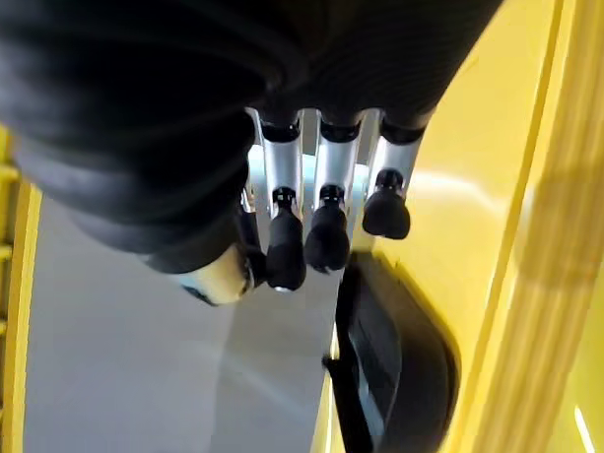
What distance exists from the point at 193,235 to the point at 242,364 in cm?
97.1

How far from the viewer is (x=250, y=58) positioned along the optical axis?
0.213 ft

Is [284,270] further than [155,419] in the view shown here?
No

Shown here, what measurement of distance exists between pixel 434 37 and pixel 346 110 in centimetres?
2.9

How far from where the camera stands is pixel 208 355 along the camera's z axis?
36.39 inches

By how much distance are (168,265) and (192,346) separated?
0.958m

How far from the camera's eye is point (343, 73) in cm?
8.6

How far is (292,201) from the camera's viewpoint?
0.145m

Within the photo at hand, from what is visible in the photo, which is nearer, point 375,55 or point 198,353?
point 375,55

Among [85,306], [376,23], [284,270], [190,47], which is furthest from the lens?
[85,306]

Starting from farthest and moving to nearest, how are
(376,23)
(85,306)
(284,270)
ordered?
(85,306)
(284,270)
(376,23)

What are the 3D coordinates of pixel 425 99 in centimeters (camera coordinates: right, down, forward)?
(3.7, -3.8, 9.7)

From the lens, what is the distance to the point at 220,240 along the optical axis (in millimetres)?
85

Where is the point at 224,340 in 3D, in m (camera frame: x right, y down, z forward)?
(-0.241, 0.352, 0.927)

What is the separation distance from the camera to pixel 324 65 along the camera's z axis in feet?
0.273

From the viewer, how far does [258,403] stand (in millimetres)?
938

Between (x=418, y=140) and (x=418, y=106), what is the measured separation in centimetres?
4.0

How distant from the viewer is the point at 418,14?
0.077 meters

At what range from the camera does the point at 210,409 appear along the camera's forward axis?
92.6cm

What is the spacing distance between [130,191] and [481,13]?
9.4 centimetres

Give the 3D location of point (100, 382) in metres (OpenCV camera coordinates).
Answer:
(-0.618, 0.478, 0.899)

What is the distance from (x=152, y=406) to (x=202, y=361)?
0.686 feet

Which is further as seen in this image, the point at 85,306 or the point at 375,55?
the point at 85,306
